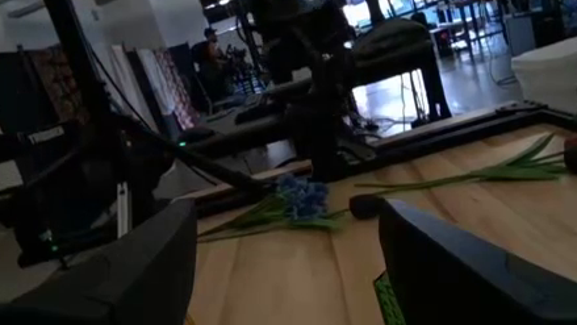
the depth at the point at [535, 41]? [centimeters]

415.5 centimeters from the camera.

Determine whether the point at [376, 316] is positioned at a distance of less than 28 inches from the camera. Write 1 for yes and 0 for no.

1

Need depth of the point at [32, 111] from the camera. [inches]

I'd estimate 119.2 inches.

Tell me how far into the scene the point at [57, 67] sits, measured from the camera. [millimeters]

Looks like 3420 millimeters.

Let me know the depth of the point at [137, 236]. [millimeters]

The camera is 80 millimeters from the point at [137, 236].

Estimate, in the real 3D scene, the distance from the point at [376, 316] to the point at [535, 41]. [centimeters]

About 454.4 centimeters apart.

